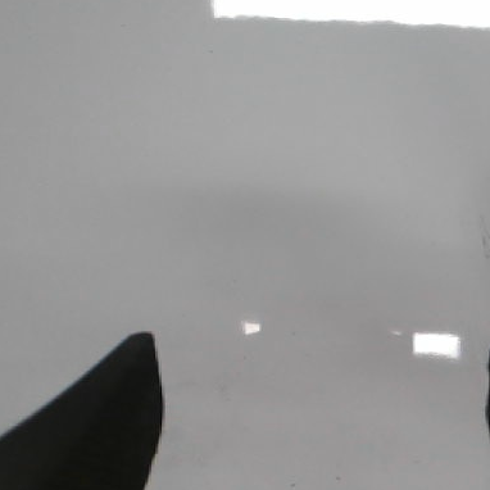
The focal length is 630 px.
How far apart sideways are the gripper tips and the whiteboard at (225, 172), and in what direction, in centimetres? A rough figure will do.
Left: 5 cm
how far do I still have to push forward to be even with the whiteboard at (225, 172)
Measure in centimetres. A rough figure will do.
21 cm
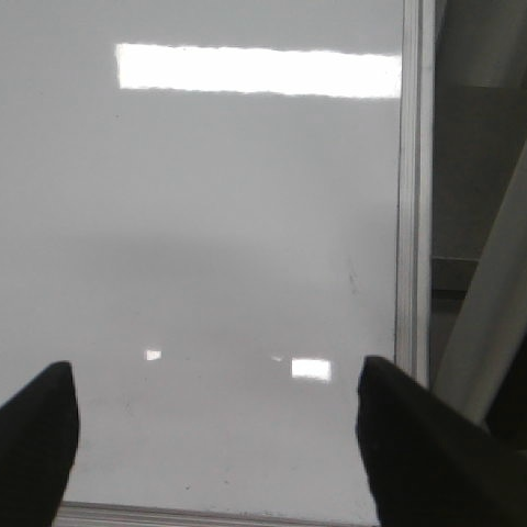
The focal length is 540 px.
How far apart sideways are the gripper tips and the whiteboard at (188, 242), and in what direction, in centimetres? A rough figure will do.
Left: 2 cm
how far do I still have to push forward to be even with the whiteboard at (188, 242)
Measure in centimetres. A rough figure will do.
21 cm
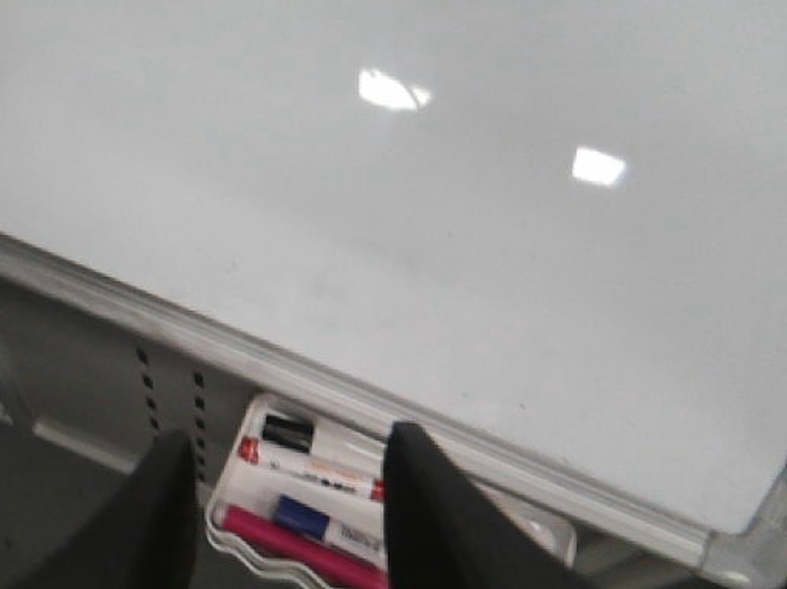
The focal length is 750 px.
how far do I still have to push forward to be even with the black cap at (294, 435)
Measure in centimetres. A rough figure will do.
30 cm
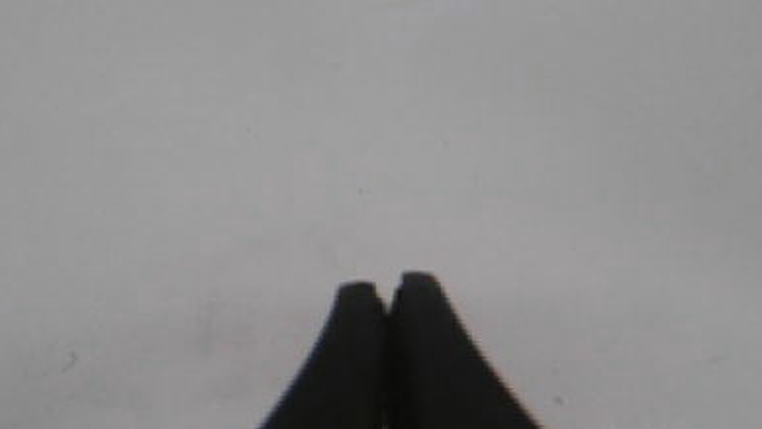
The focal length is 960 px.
how far do I still have to push forward to be even with the whiteboard at (116, 89)
Measure in centimetres. A rough figure will do.
17 cm
